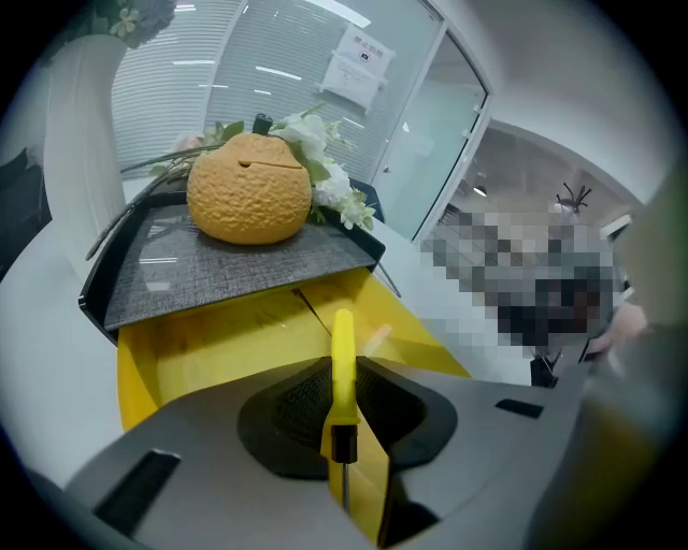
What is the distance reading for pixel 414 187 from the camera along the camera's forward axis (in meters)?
1.623

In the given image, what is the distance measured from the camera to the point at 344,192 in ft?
0.520

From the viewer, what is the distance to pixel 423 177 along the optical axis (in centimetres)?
152.6

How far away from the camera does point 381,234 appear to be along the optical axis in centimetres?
42.2

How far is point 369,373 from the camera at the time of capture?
88 millimetres

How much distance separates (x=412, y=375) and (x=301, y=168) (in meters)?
0.151

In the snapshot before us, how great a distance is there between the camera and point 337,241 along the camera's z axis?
157 mm

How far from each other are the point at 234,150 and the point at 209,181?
0.024m

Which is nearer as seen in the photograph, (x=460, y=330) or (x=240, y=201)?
(x=240, y=201)

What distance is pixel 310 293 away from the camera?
16.8 centimetres

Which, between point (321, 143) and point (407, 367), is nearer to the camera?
point (407, 367)

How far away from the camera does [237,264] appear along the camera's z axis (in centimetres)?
9.2

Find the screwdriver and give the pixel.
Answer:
(343,371)

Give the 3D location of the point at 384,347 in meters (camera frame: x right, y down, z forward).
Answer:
(0.041, 0.070, 0.151)

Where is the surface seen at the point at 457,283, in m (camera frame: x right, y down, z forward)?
(0.292, 0.014, 0.365)

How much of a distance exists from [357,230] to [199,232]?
141 millimetres

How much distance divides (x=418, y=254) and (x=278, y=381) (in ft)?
1.431

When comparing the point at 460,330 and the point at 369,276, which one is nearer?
the point at 369,276
